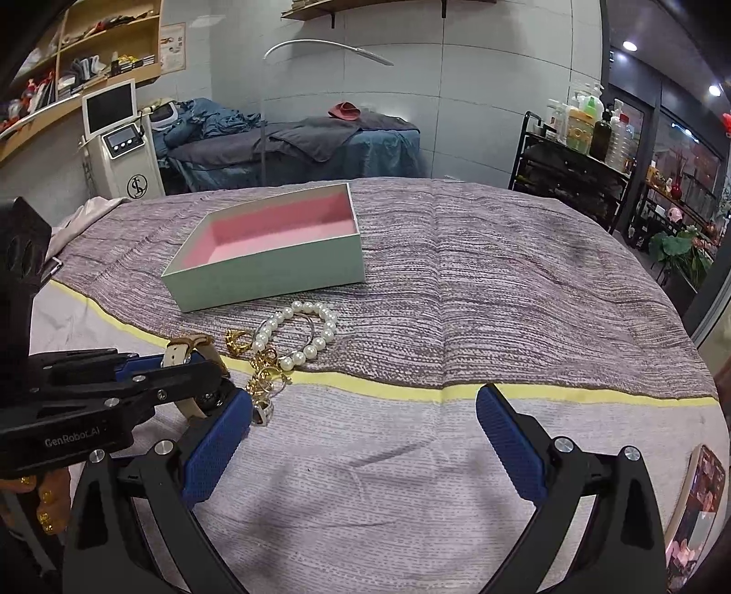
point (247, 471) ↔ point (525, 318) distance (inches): 8.9
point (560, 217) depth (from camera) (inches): 13.4
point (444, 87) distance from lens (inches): 38.3
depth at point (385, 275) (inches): 10.2
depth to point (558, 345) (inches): 7.2
